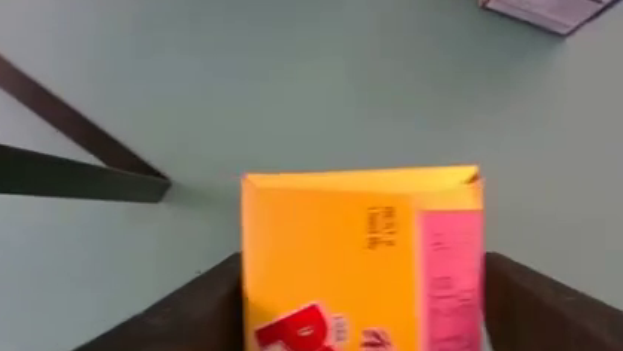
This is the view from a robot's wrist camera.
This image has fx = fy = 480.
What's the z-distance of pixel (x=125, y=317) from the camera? 0.204 m.
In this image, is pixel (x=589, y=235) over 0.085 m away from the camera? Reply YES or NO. YES.
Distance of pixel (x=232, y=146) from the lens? 0.210 m.
